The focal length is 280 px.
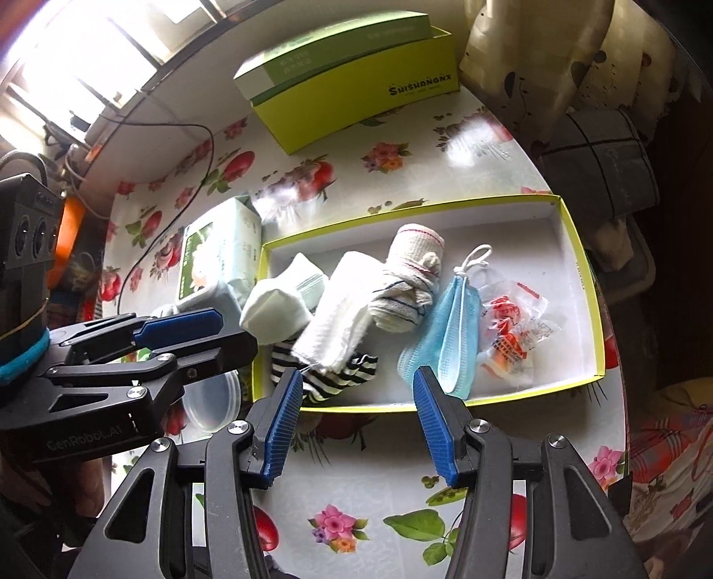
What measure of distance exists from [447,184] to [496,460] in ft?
0.841

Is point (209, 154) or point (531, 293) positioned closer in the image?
point (531, 293)

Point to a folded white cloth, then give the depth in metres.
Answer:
[339,317], 0.206 metres

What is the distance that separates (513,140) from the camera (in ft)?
0.759

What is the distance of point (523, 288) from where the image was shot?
17.9 cm

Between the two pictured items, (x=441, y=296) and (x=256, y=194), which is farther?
(x=256, y=194)

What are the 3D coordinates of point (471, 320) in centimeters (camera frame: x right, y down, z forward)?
(8.2, 1.3, 18.3)

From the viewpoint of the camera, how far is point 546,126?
271 millimetres

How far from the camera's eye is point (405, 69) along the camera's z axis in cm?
25.1

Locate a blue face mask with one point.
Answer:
(449, 334)

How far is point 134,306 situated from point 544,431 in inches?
24.07

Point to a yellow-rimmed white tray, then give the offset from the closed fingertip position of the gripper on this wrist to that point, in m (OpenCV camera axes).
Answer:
(571, 233), offset (0.175, -0.093, 0.039)

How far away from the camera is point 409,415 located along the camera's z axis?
0.203 m

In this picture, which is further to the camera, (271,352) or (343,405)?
(271,352)

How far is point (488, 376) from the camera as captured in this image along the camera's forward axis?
0.595ft

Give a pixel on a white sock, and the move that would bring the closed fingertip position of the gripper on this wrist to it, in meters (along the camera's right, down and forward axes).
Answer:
(278, 307), offset (-0.060, -0.033, 0.074)

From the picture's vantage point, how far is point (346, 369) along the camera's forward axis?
19.9 cm

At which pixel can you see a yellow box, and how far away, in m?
[356, 90], 0.272 m

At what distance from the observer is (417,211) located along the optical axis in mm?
215

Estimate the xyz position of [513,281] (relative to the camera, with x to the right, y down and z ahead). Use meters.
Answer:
(0.124, -0.017, 0.190)

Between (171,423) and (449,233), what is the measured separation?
0.408 metres

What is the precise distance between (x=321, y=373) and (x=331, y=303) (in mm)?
54

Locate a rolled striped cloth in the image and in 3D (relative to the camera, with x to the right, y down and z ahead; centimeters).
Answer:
(410, 276), at (3.7, -1.8, 18.3)
